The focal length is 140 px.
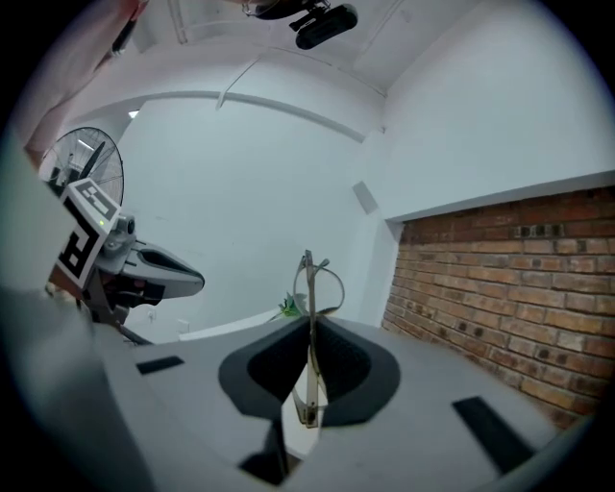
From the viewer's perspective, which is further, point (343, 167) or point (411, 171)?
point (343, 167)

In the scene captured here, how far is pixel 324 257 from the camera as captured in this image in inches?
37.80

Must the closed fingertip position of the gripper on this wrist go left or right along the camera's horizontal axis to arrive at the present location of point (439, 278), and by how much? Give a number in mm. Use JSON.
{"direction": "right", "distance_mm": 654}

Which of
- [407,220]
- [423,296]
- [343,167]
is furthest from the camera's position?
[343,167]

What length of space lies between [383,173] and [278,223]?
832 mm

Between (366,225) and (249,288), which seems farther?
(366,225)

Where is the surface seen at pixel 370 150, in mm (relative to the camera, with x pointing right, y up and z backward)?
(442, 702, -913)

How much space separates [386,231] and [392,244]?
103mm

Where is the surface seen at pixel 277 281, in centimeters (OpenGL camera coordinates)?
(-21.0, -22.5, -88.2)

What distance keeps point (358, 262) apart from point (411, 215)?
0.459 meters

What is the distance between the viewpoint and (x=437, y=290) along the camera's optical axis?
56.6 cm

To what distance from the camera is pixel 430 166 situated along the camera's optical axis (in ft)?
1.904

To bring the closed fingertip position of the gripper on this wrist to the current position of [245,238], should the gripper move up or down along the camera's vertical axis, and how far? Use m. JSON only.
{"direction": "up", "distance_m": 0.093}

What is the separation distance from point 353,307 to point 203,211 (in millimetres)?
1153

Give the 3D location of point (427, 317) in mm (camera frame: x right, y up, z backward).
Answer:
(591, -367, -571)

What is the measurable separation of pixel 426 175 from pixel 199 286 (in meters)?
0.990

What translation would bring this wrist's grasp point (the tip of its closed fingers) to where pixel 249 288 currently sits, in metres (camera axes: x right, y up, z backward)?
(-0.373, -0.217, -0.732)

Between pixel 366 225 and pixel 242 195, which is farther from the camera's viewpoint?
pixel 366 225

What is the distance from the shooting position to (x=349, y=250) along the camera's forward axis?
1.005 m

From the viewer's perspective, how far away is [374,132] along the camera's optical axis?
93.6 cm

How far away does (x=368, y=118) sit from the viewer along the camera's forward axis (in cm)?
103.3

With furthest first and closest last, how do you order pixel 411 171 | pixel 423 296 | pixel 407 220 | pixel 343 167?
1. pixel 343 167
2. pixel 407 220
3. pixel 411 171
4. pixel 423 296

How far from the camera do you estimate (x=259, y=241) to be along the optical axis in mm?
866

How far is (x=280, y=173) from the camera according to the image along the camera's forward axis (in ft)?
2.969

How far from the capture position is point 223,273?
80.5cm

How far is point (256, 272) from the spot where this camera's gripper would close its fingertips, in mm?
824

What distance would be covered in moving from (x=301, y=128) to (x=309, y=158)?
289 mm
